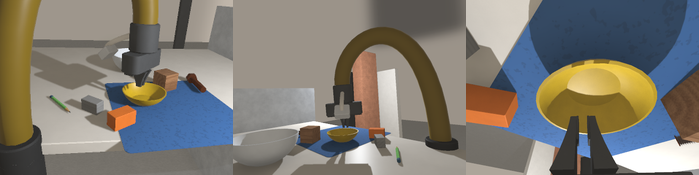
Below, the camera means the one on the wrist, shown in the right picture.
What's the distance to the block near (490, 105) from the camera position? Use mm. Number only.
144

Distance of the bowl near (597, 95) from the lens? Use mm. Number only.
163

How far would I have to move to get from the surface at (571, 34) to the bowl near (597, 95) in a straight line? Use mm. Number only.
83

